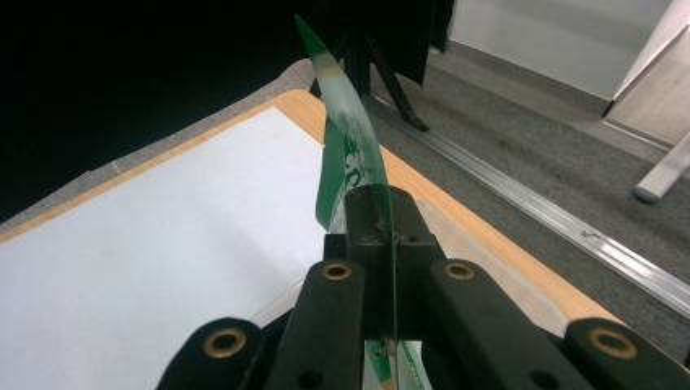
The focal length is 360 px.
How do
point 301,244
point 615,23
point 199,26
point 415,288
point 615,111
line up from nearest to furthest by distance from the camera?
1. point 415,288
2. point 301,244
3. point 199,26
4. point 615,23
5. point 615,111

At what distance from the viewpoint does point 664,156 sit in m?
1.168

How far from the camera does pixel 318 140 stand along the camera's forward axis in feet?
1.452

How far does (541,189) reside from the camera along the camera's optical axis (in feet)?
3.828

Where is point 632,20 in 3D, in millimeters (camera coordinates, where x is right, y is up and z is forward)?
(924, 561, 1129)

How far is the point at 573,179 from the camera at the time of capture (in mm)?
1181

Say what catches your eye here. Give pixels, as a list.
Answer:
- packet (353,155)

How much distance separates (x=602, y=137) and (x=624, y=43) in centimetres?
31.9

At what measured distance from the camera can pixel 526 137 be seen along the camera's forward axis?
132.0 centimetres

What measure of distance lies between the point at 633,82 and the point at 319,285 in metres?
1.825

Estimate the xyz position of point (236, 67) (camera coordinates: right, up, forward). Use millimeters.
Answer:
(-384, 455, 1261)

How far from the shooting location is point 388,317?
0.265 feet

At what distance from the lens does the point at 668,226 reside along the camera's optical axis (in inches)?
41.13

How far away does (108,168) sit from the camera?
4.144ft

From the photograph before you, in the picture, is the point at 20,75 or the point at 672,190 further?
the point at 672,190

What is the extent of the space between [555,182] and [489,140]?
0.899 feet

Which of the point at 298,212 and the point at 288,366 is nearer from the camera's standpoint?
the point at 288,366

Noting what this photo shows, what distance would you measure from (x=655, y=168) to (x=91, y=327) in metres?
1.495
